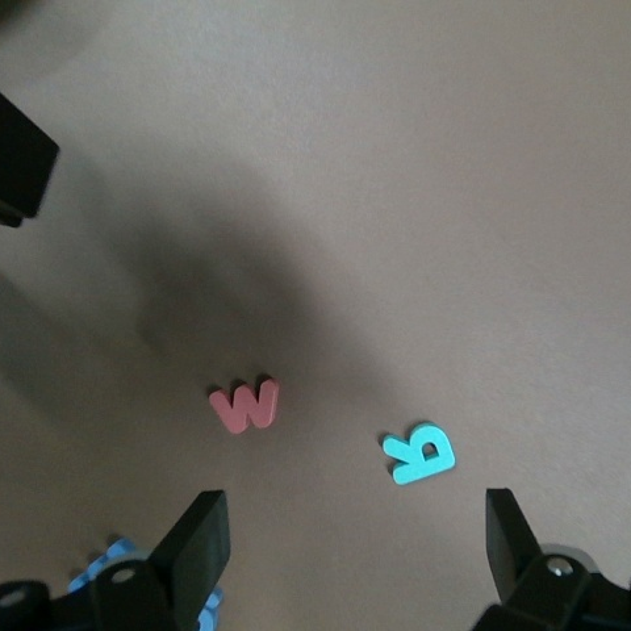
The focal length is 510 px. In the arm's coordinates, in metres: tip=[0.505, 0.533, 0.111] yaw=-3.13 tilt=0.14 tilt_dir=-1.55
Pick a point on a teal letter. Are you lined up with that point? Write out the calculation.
Teal letter: pixel (418, 454)
Where the gripper would land: (369, 431)
Error right in the image ≈ 0.026 m
Error up in the image ≈ -0.010 m
Image right, in the arm's axes = (cos(yaw), sin(yaw)) = (cos(-3.13), sin(-3.13)) = (-1.000, -0.012)
Image up, in the arm's axes = (-sin(yaw), cos(yaw)) = (0.012, -1.000)
Move = error right * image right + error up * image up = 0.026 * (-1.000, -0.012) + (-0.010) * (0.012, -1.000) = (-0.026, 0.010) m
New position = tip + move = (0.505, 0.533) + (-0.026, 0.010) = (0.479, 0.543) m
Distance to move = sqrt((-0.026)^2 + 0.010^2) = 0.028 m
Lined up (within 0.02 m)? 0.028 >= 0.02, so no
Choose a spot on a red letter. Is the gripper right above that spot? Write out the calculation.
Red letter: pixel (245, 402)
Where the gripper would land: (369, 431)
Error right in the image ≈ -0.066 m
Error up in the image ≈ 0.018 m
Image right, in the arm's axes = (cos(yaw), sin(yaw)) = (cos(-3.13), sin(-3.13)) = (-1.000, -0.012)
Image up, in the arm's axes = (-sin(yaw), cos(yaw)) = (0.012, -1.000)
Move = error right * image right + error up * image up = -0.066 * (-1.000, -0.012) + 0.018 * (0.012, -1.000) = (0.066, -0.017) m
New position = tip + move = (0.505, 0.533) + (0.066, -0.017) = (0.571, 0.516) m
Distance to move = sqrt(0.066^2 + (-0.017)^2) = 0.068 m
Lined up (within 0.02 m)? 0.068 >= 0.02, so no
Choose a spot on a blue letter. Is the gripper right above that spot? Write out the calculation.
Blue letter: pixel (111, 551)
Where the gripper would land: (369, 431)
Error right in the image ≈ -0.138 m
Error up in the image ≈ -0.060 m
Image right, in the arm's axes = (cos(yaw), sin(yaw)) = (cos(-3.13), sin(-3.13)) = (-1.000, -0.012)
Image up, in the arm's axes = (-sin(yaw), cos(yaw)) = (0.012, -1.000)
Move = error right * image right + error up * image up = -0.138 * (-1.000, -0.012) + (-0.060) * (0.012, -1.000) = (0.137, 0.062) m
New position = tip + move = (0.505, 0.533) + (0.137, 0.062) = (0.642, 0.595) m
Distance to move = sqrt(0.137^2 + 0.062^2) = 0.150 m
Lined up (within 0.02 m)? 0.150 >= 0.02, so no
